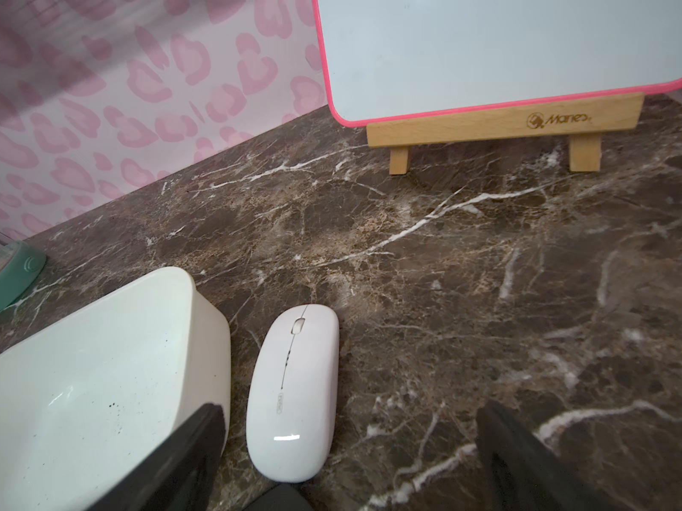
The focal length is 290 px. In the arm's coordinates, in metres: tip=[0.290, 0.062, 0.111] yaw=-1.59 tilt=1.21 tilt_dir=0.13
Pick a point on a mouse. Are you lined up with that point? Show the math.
Mouse: pixel (293, 389)
Going straight down, the gripper lands at: (408, 465)
Gap right in the picture ≈ -0.062 m
Gap up in the picture ≈ 0.035 m
Picture right, in the arm's axes = (cos(yaw), sin(yaw)) = (cos(-1.59), sin(-1.59)) = (-0.019, -1.000)
Picture up, in the arm's axes = (-sin(yaw), cos(yaw)) = (1.000, -0.019)
Move = gap right * picture right + gap up * picture up = -0.062 * (-0.019, -1.000) + 0.035 * (1.000, -0.019) = (0.036, 0.061) m
Goal = tip + move = (0.290, 0.062) + (0.036, 0.061) = (0.326, 0.123) m
Distance to move = sqrt(0.036^2 + 0.061^2) = 0.071 m
Lined up (within 0.02 m)? 0.071 >= 0.02, so no
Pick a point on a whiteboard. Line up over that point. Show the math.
Whiteboard: pixel (415, 57)
Going straight down, the gripper lands at: (408, 465)
Gap right in the picture ≈ 0.062 m
Gap up in the picture ≈ 0.252 m
Picture right, in the arm's axes = (cos(yaw), sin(yaw)) = (cos(-1.59), sin(-1.59)) = (-0.019, -1.000)
Picture up, in the arm's axes = (-sin(yaw), cos(yaw)) = (1.000, -0.019)
Move = gap right * picture right + gap up * picture up = 0.062 * (-0.019, -1.000) + 0.252 * (1.000, -0.019) = (0.251, -0.067) m
Goal = tip + move = (0.290, 0.062) + (0.251, -0.067) = (0.541, -0.005) m
Distance to move = sqrt(0.251^2 + (-0.067)^2) = 0.260 m
Already lined up (within 0.02 m)? 0.260 >= 0.02, so no
